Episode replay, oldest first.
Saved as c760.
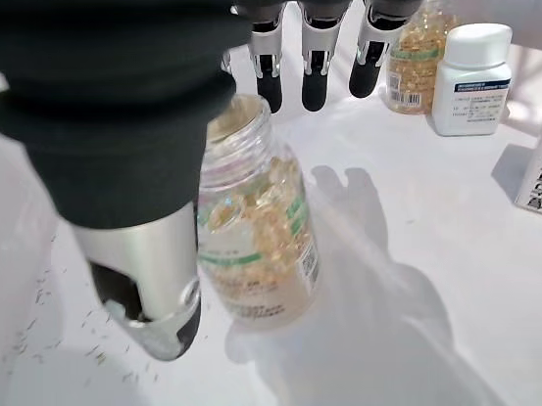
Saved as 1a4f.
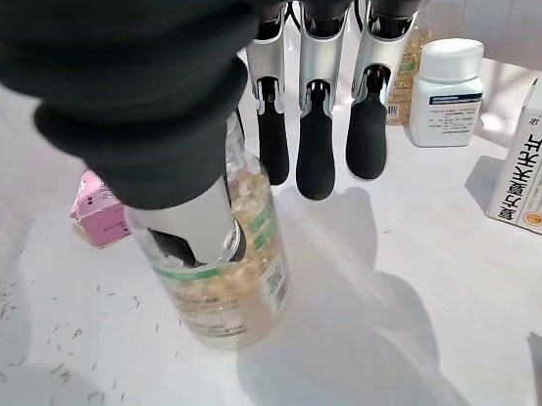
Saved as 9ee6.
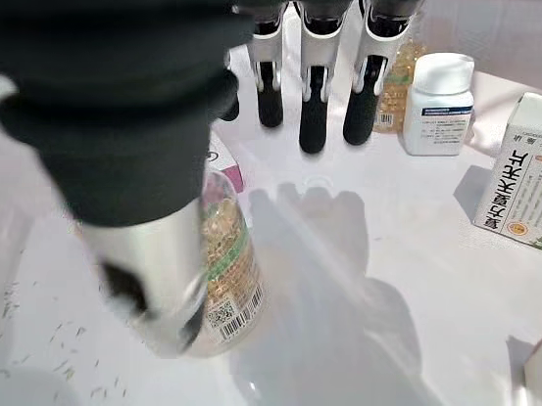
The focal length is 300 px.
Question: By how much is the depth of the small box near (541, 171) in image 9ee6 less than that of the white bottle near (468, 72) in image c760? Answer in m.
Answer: 0.058 meters.

